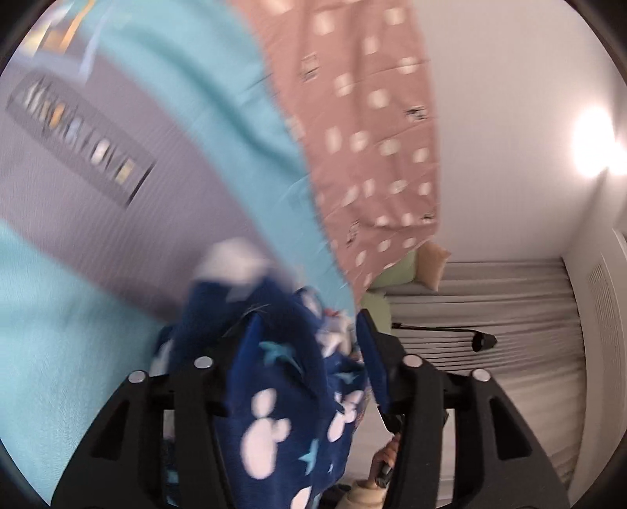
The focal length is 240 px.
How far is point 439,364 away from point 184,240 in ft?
4.93

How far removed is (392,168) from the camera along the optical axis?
0.82m

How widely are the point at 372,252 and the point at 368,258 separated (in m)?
0.03

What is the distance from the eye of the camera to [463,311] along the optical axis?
1.32 meters

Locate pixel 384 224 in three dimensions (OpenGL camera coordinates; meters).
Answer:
(0.304, 0.131, -0.960)

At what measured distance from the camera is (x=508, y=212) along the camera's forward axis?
3.481 feet

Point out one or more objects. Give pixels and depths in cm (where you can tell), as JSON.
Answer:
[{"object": "pink dotted sheet", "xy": [372, 117], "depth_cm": 65.0}, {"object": "small navy fleece garment", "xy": [282, 399]}]

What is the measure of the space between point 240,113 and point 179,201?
7.09 inches

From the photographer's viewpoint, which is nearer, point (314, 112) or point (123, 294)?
point (123, 294)

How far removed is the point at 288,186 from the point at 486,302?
1.54m

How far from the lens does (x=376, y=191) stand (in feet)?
2.73

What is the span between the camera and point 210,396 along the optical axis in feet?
0.21

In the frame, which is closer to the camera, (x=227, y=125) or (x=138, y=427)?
(x=138, y=427)

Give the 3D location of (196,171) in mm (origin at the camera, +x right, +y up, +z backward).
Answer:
(-108, 80, -201)

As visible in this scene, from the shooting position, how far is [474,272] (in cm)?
142.9

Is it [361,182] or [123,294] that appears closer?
[123,294]

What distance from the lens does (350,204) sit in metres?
0.72

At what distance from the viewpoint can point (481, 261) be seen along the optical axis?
4.751 ft
